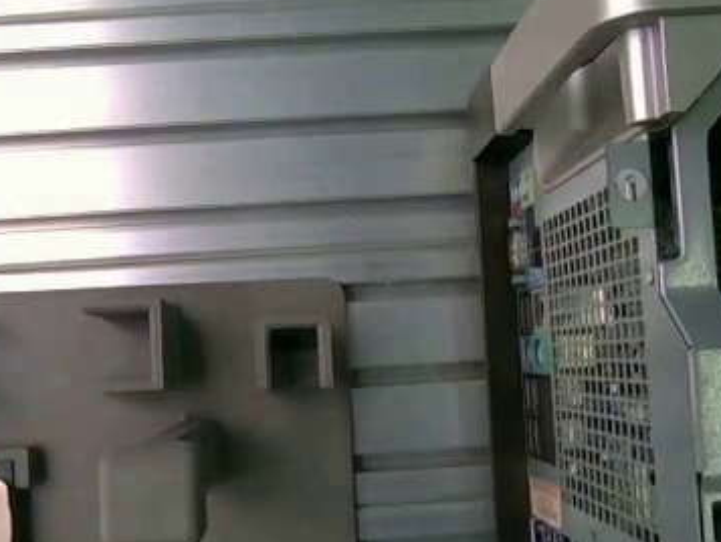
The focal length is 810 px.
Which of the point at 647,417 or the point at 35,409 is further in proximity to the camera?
the point at 35,409

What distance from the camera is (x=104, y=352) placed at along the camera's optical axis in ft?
1.173

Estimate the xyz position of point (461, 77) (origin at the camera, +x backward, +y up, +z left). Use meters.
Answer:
(-0.393, 0.091, -0.047)

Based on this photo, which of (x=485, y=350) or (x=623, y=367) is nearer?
(x=623, y=367)

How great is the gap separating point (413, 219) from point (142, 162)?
0.130 m

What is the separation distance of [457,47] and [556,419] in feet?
0.602

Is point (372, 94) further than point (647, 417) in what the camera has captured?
Yes

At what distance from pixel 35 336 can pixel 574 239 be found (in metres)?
0.237

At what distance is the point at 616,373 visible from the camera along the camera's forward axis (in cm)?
26.1

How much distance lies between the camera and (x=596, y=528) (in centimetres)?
28.2

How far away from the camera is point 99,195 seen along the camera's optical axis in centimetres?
37.2

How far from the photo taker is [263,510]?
0.357 meters

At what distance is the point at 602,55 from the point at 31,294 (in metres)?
0.259

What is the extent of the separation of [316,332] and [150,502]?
0.132 metres

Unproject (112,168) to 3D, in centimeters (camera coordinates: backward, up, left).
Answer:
(-37.4, 4.8, 11.7)

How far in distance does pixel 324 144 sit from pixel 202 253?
3.02 inches

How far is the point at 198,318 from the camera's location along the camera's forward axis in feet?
1.194

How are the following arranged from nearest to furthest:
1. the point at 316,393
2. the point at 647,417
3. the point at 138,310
the point at 647,417
the point at 138,310
the point at 316,393

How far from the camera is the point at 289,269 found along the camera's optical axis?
0.376m

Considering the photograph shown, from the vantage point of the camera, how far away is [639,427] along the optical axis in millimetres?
247

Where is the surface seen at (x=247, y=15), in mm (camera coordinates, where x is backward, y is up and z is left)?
(-387, 121, 54)

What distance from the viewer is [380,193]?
384mm

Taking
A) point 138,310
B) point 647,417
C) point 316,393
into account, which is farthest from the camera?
point 316,393
